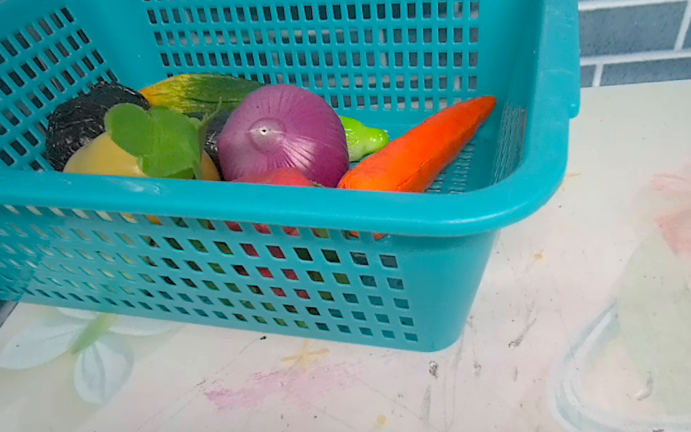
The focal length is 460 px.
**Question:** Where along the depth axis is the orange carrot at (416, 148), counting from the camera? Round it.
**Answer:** From where the picture was taken, the orange carrot at (416, 148) is about 29 centimeters away.

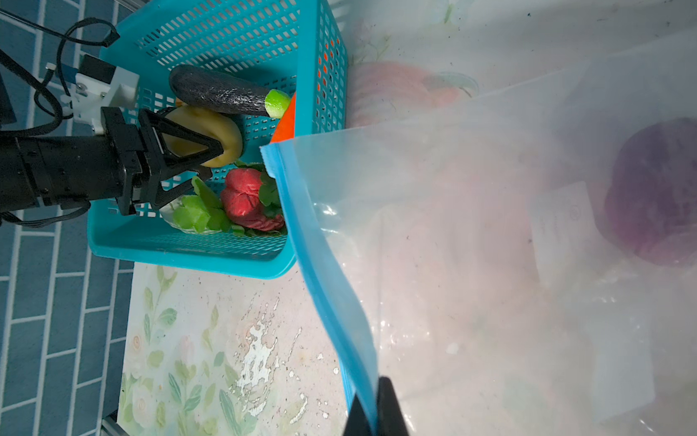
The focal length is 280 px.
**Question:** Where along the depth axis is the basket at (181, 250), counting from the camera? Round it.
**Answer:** From where the picture was taken, the basket at (181, 250) is about 28 centimeters away.

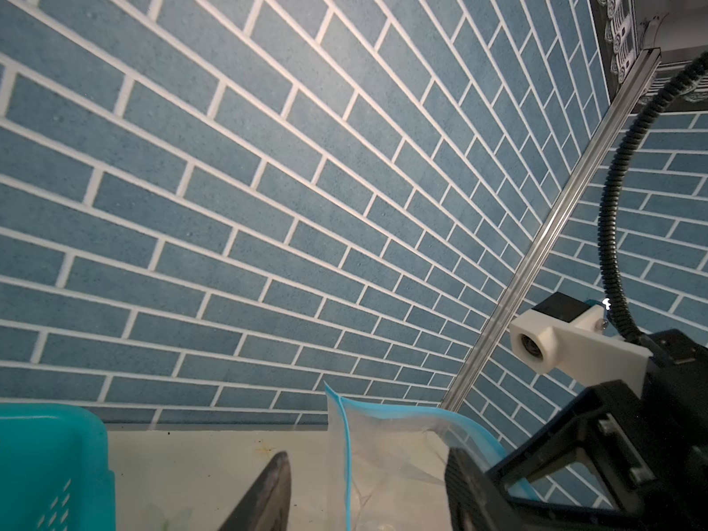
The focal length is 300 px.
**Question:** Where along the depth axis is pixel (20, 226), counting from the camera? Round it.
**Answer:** From where the picture was taken, pixel (20, 226) is about 28 centimeters away.

